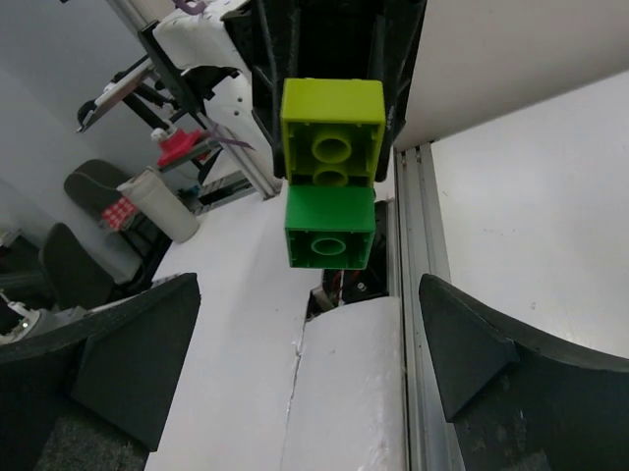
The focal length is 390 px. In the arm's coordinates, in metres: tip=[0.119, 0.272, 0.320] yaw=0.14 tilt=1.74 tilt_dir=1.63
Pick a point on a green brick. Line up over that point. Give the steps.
Green brick: pixel (332, 118)
Where the gripper would land: (308, 282)
Offset right in the image ≈ 0.037 m
Offset up in the image ≈ 0.010 m
Image right, in the arm's axes = (cos(yaw), sin(yaw)) = (cos(0.14), sin(0.14)) = (0.990, 0.140)
Image up, in the arm's axes = (-sin(yaw), cos(yaw)) = (-0.140, 0.990)
Move = offset right · image right + offset up · image up = 0.037 · (0.990, 0.140) + 0.010 · (-0.140, 0.990) = (0.035, 0.015) m
New position = tip + move = (0.119, 0.272) + (0.035, 0.015) = (0.154, 0.287) m
Length of the move = √(0.035² + 0.015²) = 0.038 m
Already lined up (within 0.02 m)? 0.038 ≥ 0.02, so no
